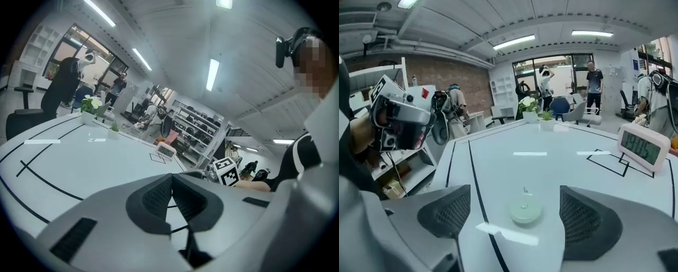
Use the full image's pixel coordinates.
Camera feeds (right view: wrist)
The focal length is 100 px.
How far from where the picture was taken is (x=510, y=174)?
221 mm

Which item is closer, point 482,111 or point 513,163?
point 513,163

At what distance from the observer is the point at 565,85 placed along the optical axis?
3.408m

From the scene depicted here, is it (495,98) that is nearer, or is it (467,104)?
(467,104)

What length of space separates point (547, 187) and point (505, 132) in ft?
1.217

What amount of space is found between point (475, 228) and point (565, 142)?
1.061 feet

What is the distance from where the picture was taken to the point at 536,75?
3.896 m

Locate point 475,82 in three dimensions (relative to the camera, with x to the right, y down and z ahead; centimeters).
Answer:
(-124.9, -201.5, 342.5)

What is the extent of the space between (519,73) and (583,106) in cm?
381.1

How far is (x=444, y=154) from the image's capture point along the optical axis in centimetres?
38.1

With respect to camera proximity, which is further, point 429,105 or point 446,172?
point 429,105

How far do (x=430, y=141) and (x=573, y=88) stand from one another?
13.822 ft

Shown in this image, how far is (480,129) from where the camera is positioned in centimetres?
286.4

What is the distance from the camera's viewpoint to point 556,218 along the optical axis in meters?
0.109

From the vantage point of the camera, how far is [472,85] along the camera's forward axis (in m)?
3.298

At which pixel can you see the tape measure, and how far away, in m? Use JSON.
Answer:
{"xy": [526, 210], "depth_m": 0.122}

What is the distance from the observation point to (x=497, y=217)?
0.130 meters

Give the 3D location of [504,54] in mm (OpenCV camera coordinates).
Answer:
(-190, -3488, 3612)
